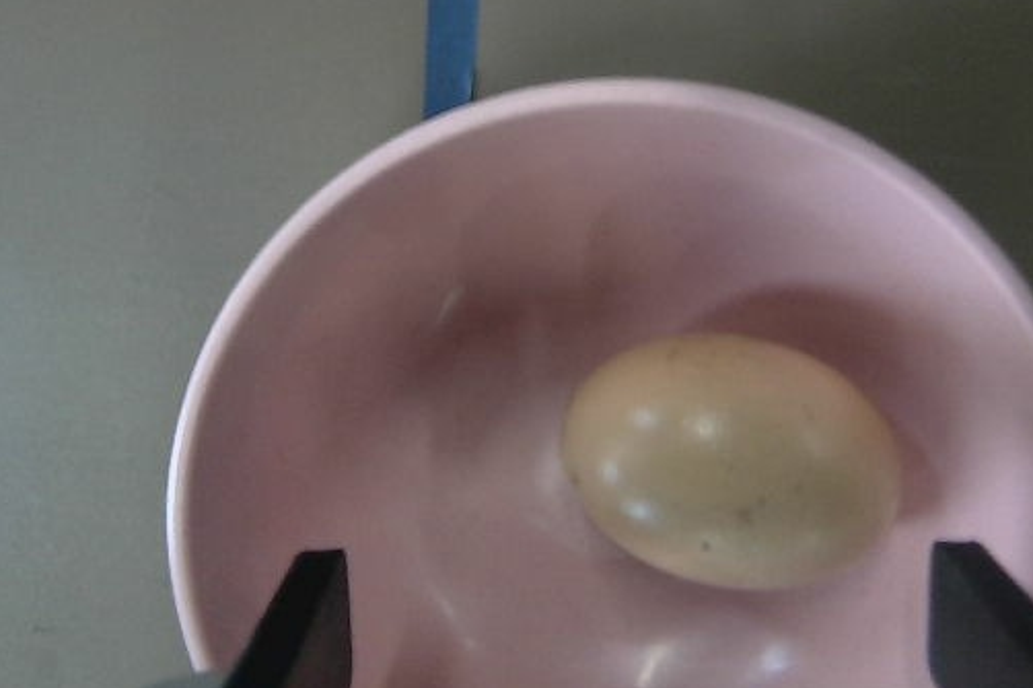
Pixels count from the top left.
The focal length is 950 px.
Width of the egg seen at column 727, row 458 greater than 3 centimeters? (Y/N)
Y

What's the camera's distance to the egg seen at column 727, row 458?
0.155 meters

